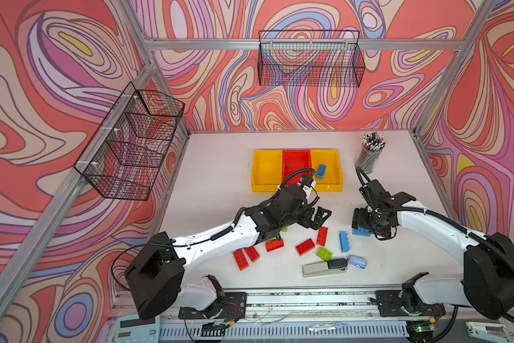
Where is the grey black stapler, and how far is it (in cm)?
(330, 266), 77.5 cm
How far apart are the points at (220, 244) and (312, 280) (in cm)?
43.5
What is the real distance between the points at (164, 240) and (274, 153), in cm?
64.5
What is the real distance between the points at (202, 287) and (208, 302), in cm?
6.3
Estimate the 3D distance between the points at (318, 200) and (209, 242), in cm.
31.4
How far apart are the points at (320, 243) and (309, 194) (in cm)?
25.0
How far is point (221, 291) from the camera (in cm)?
68.5
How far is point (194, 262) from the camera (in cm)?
44.7
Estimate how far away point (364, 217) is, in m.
0.794
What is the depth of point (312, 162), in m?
1.028
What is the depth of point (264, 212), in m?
0.603
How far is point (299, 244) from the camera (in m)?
0.855
